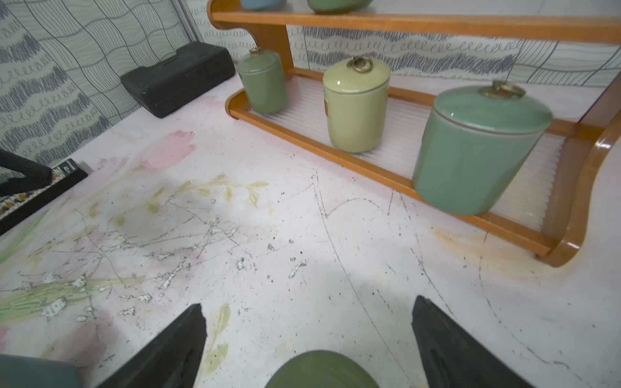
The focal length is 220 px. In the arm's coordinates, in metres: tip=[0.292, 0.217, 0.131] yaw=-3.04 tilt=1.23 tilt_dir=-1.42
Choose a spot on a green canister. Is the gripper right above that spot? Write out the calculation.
Green canister: pixel (322, 370)
Going straight down, the gripper lands at: (330, 359)
Offset right in the image ≈ 0.003 m
Offset up in the image ≈ -0.014 m
Image right, in the arm's axes = (cos(yaw), sin(yaw)) = (cos(-3.04), sin(-3.04)) = (-0.995, -0.101)
Image up, in the arm's axes = (-sin(yaw), cos(yaw)) = (0.101, -0.995)
Move = offset right × image right + offset up × image up = 0.003 × (-0.995, -0.101) + (-0.014) × (0.101, -0.995) = (-0.004, 0.014) m
Target = tip + move = (0.292, 0.217) + (-0.004, 0.014) = (0.288, 0.231) m
Distance to move = √((-0.004)² + 0.014²) = 0.015 m
Lined up (within 0.02 m)? 0.015 < 0.02, so yes
